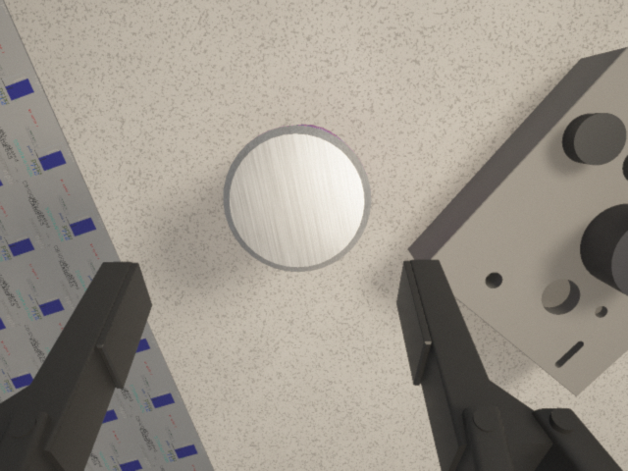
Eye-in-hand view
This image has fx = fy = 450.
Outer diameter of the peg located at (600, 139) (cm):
3 centimetres
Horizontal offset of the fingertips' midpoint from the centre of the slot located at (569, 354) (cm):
21 centimetres
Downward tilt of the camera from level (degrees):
76°
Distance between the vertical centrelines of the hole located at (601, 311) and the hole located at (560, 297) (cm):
3 centimetres
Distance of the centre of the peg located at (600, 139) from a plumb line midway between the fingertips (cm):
18 centimetres
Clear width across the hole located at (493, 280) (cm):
1 centimetre
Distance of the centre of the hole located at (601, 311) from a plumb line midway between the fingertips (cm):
21 centimetres
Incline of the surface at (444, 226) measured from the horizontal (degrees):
90°
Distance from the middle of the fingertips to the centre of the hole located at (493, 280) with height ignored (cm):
14 centimetres
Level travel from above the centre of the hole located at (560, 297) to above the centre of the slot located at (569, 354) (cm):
4 centimetres
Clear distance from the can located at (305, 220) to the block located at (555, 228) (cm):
6 centimetres
